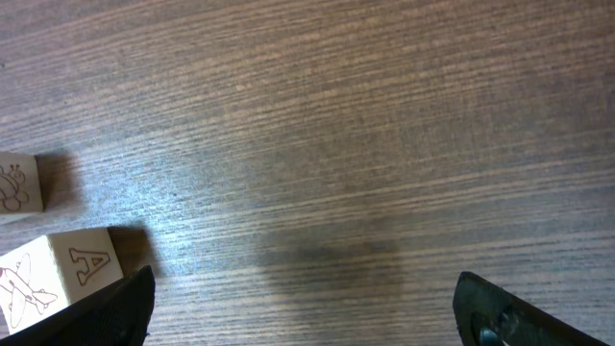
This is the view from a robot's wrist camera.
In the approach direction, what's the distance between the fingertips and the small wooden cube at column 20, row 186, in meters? 0.055
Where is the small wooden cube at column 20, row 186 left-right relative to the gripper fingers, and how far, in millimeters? left: 132
